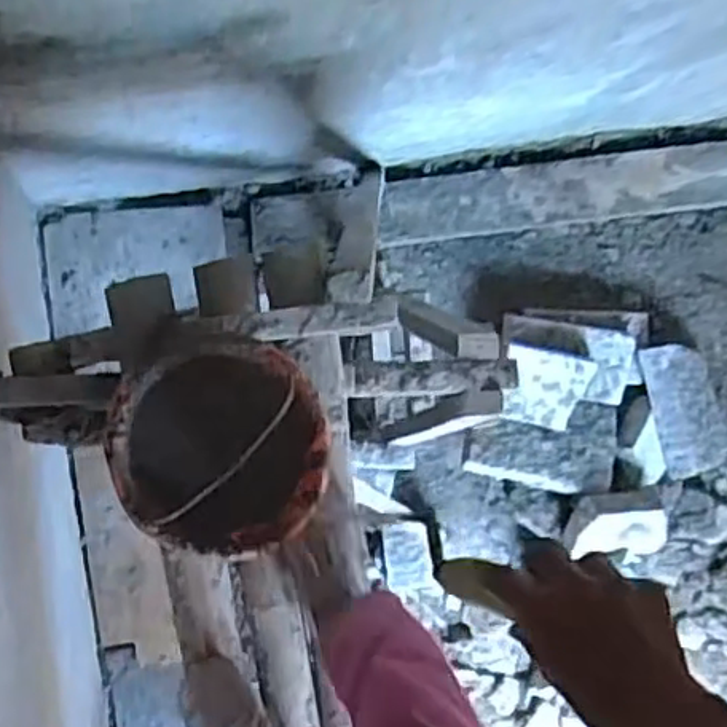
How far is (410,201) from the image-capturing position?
9.381 feet

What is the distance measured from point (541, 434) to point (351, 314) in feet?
5.470

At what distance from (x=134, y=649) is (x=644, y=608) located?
231.5 centimetres

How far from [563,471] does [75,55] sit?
76.57 inches

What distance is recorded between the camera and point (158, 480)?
49.04 inches

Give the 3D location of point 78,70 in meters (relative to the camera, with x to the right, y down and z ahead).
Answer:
(-0.426, -0.431, 1.329)

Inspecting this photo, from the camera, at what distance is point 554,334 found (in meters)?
2.806

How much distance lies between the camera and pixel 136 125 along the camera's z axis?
1.772 metres

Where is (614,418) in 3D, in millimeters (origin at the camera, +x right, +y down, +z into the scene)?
(723, 176, 2829)

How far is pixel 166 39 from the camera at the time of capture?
4.219 feet

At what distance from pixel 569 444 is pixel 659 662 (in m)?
2.295

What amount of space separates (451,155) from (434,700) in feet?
7.702

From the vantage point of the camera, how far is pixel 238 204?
276.1 centimetres

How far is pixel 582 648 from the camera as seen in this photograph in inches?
21.08

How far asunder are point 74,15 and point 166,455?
59.5 centimetres

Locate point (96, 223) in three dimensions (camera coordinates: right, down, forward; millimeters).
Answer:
(-771, -397, 2539)

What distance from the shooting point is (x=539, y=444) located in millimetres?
2758

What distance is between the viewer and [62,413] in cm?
128.1
